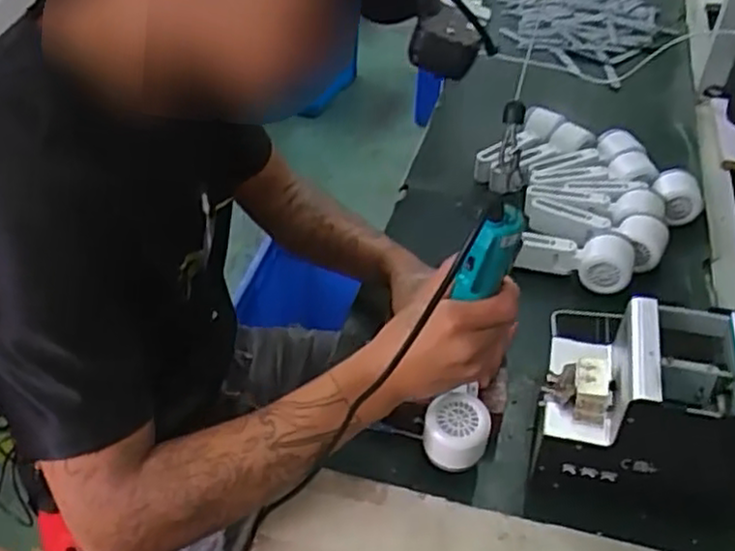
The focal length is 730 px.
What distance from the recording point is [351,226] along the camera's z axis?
83.6 cm

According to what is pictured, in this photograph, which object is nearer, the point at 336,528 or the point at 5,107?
the point at 5,107

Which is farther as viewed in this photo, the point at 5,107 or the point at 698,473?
the point at 698,473

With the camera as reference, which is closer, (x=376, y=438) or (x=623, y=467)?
(x=623, y=467)

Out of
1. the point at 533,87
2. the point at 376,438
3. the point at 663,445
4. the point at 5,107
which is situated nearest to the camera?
the point at 5,107

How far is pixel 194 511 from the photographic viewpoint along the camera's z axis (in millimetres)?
549

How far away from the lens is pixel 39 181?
50.3cm

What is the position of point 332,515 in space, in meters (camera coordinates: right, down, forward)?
(-0.031, 0.213, 0.634)

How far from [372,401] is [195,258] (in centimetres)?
25.5

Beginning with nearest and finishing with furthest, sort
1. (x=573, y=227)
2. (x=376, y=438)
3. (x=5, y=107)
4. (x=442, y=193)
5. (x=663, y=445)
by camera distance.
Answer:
(x=5, y=107)
(x=663, y=445)
(x=376, y=438)
(x=573, y=227)
(x=442, y=193)

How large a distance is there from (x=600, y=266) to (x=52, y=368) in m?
0.60

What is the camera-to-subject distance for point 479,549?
0.62 m

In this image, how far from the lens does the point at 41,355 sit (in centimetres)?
50.9

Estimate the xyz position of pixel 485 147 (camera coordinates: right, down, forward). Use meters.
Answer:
(0.153, -0.167, 0.978)

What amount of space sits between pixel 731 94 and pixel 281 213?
71.4 cm

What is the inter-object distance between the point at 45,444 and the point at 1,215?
17.1 centimetres

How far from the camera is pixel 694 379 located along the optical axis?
24.03 inches

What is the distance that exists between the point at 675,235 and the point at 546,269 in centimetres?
16.9

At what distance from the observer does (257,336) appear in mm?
1013

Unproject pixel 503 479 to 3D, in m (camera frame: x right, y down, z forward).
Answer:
(0.127, 0.193, 0.682)

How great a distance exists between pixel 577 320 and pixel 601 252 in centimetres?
8.7

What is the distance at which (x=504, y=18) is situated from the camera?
1456 millimetres

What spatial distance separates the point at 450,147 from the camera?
40.13 inches
